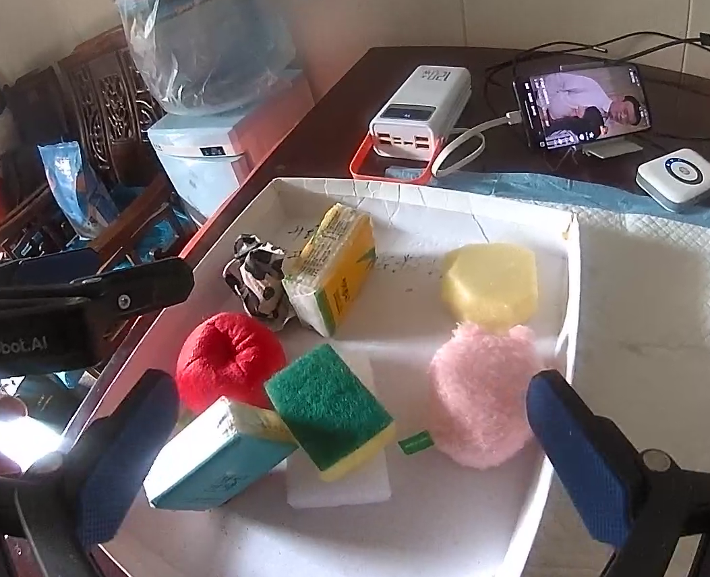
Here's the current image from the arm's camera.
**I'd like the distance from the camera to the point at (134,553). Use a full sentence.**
Looking through the camera, the point at (134,553) is about 0.195 metres away.

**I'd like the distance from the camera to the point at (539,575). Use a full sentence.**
Looking through the camera, the point at (539,575) is about 0.158 metres away.

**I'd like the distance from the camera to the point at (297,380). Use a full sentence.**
Looking through the camera, the point at (297,380) is about 0.204 metres away.

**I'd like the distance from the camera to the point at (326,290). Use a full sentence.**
Looking through the camera, the point at (326,290) is about 0.246 metres away.

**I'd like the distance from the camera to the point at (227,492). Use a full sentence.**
Looking through the camera, the point at (227,492) is about 0.196 metres away.

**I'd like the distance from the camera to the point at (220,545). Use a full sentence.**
Looking through the camera, the point at (220,545) is about 0.197 metres away.

